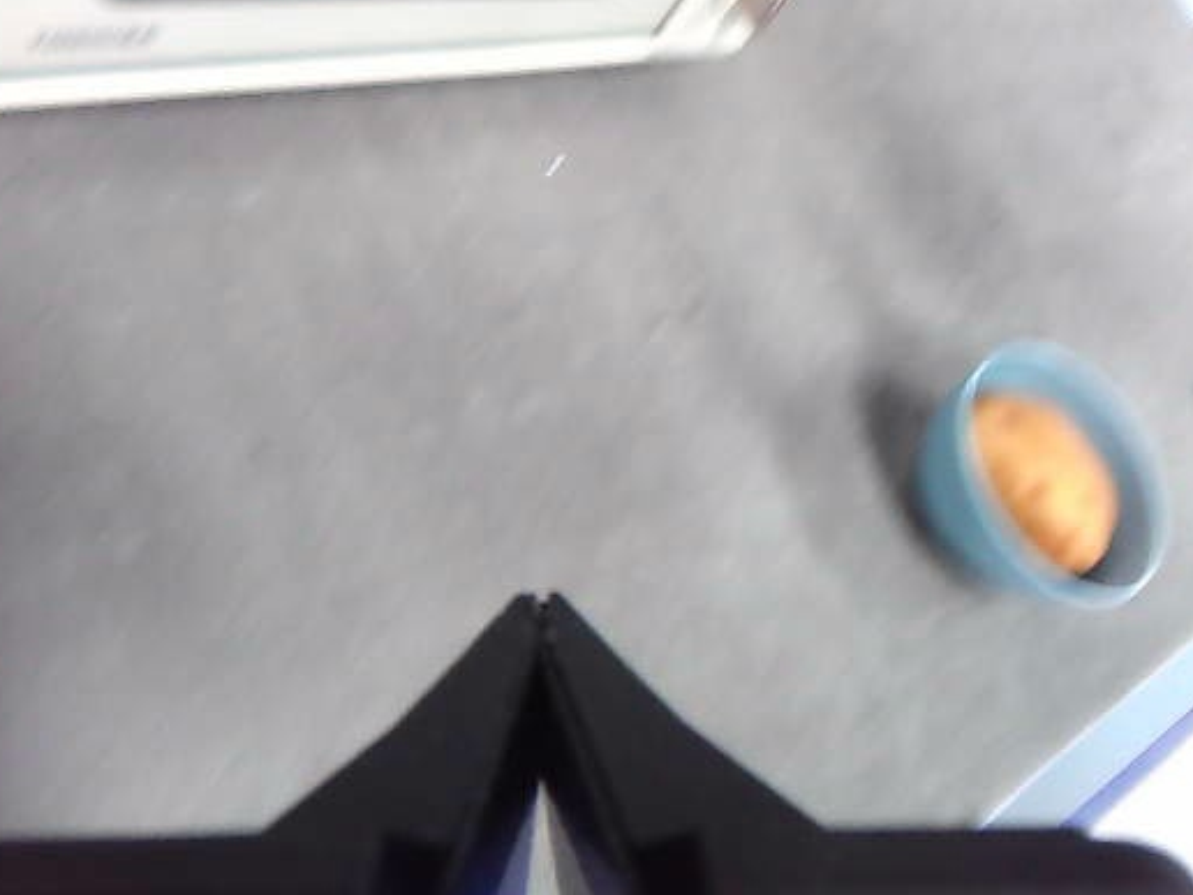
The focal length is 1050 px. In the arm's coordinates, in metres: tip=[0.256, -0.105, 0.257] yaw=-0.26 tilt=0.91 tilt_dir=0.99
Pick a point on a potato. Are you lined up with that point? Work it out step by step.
Potato: at (1053, 479)
Spot straight below the gripper: (235, 865)
Gap right in the image ≈ 0.328 m
Gap up in the image ≈ 0.165 m
Image right, in the arm's axes = (cos(yaw), sin(yaw)) = (cos(-0.26), sin(-0.26)) = (0.966, -0.257)
Image up, in the arm's axes = (-sin(yaw), cos(yaw)) = (0.257, 0.966)
Move = gap right * image right + gap up * image up = 0.328 * (0.966, -0.257) + 0.165 * (0.257, 0.966) = (0.359, 0.075) m
Target = tip + move = (0.256, -0.105) + (0.359, 0.075) = (0.615, -0.030) m
Distance to move = sqrt(0.359^2 + 0.075^2) = 0.367 m
Lined up (within 0.02 m)? 0.367 >= 0.02, so no
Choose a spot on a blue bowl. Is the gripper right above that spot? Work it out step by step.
Blue bowl: at (965, 514)
Spot straight below the gripper: (235, 865)
Gap right in the image ≈ 0.291 m
Gap up in the image ≈ 0.149 m
Image right, in the arm's axes = (cos(yaw), sin(yaw)) = (cos(-0.26), sin(-0.26)) = (0.966, -0.257)
Image up, in the arm's axes = (-sin(yaw), cos(yaw)) = (0.257, 0.966)
Move = gap right * image right + gap up * image up = 0.291 * (0.966, -0.257) + 0.149 * (0.257, 0.966) = (0.319, 0.069) m
Target = tip + move = (0.256, -0.105) + (0.319, 0.069) = (0.575, -0.036) m
Distance to move = sqrt(0.319^2 + 0.069^2) = 0.326 m
Lined up (within 0.02 m)? 0.326 >= 0.02, so no
